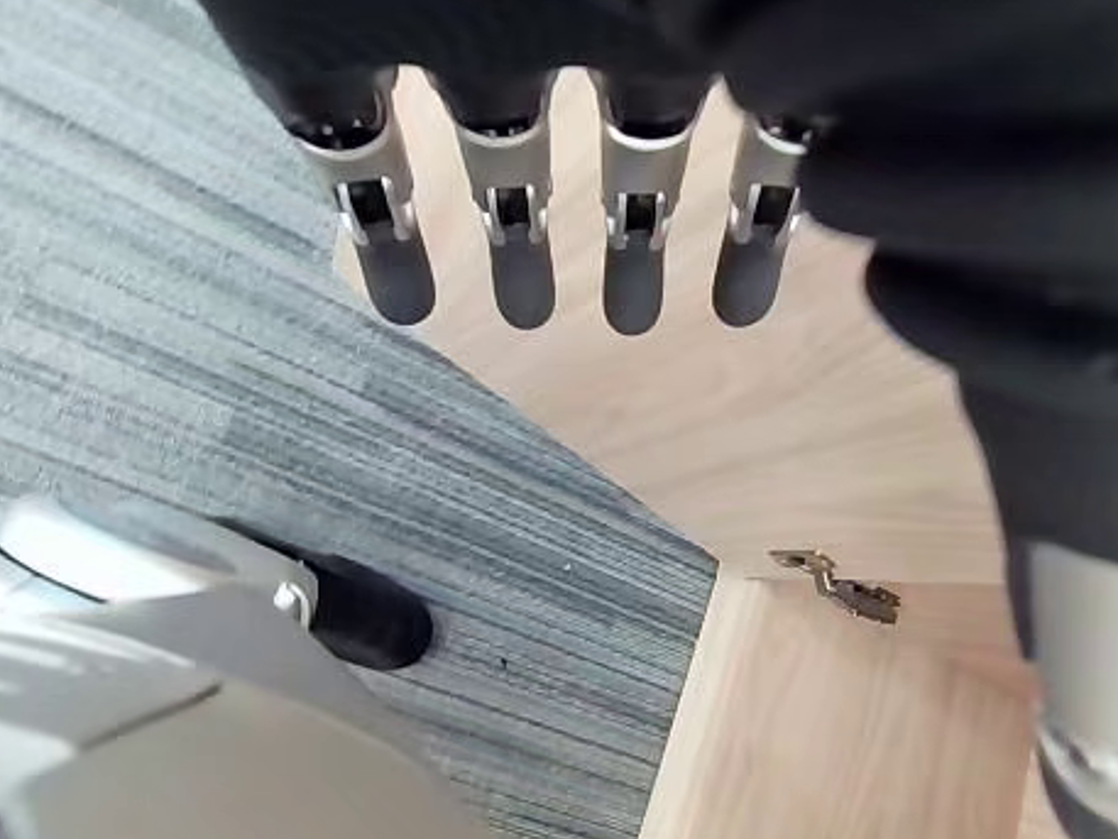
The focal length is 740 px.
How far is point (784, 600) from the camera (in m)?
0.644
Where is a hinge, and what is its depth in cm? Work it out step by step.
Position in the image: (837, 588)
Opposite edges: (779, 551), (896, 616)
Span in the image = √((896 - 779)² + (616 - 551)²) = 134 px
Physical span ≈ 10.2 cm
Depth = focal length · physical span / span in the image = 740 · 10.2 / 134 = 56.3 cm
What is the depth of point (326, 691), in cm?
14.9
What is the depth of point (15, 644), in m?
0.118
